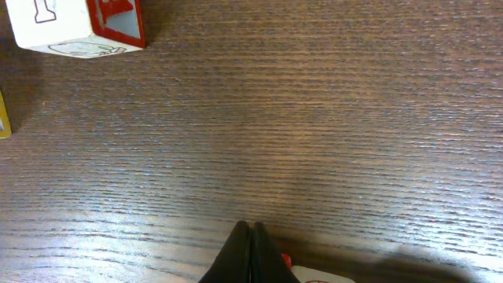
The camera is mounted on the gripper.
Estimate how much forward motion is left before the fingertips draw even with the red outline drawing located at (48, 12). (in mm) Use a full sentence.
Only counting the approach direction, the red outline drawing located at (48, 12) is forward of the fingertip plane by 22 millimeters.
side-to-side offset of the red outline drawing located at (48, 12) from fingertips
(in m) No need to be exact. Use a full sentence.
To line the gripper up with the red outline drawing located at (48, 12), it needs to move 0.07 meters to the left.
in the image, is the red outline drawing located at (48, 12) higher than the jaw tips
Yes.
